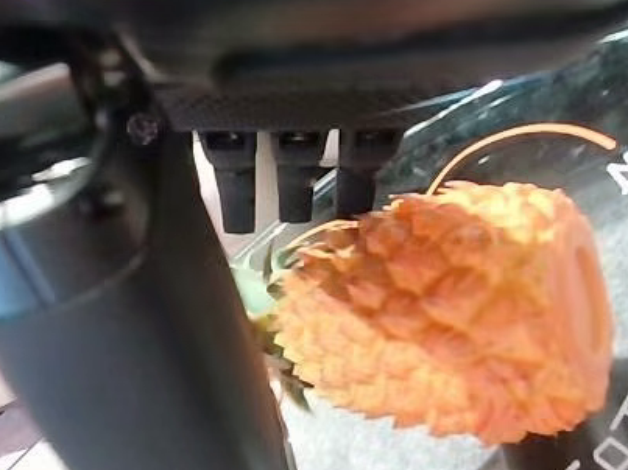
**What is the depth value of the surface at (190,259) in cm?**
~6.0 centimetres

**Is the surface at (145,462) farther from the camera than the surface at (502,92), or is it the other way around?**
the surface at (502,92)

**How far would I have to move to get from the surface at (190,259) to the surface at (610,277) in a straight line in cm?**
~18.5 centimetres

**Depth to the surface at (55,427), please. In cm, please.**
~5.5 centimetres

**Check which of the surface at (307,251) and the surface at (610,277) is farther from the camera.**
the surface at (610,277)

